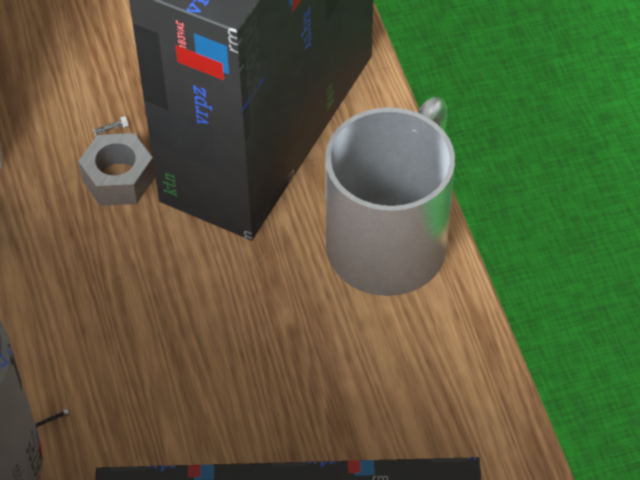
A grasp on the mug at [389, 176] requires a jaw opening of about 6.9 centimeters.
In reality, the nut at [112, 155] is 4.3 centimeters wide.
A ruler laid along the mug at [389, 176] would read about 10.9 centimeters.
